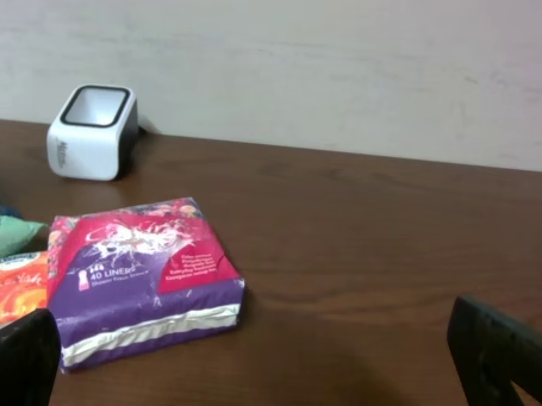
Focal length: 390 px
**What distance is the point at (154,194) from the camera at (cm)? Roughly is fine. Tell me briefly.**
The range from the camera to the point at (154,194) is 46 cm.

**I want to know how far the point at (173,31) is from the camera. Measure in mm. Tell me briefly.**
The estimated depth of the point at (173,31) from the camera is 527 mm.

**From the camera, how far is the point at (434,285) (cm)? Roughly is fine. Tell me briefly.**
The distance between the lens and the point at (434,285) is 38 cm.

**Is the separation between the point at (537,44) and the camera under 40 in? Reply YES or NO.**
YES

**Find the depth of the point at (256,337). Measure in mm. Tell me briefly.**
From the viewpoint of this photo, the point at (256,337) is 300 mm away.

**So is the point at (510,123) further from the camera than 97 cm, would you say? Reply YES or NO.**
NO

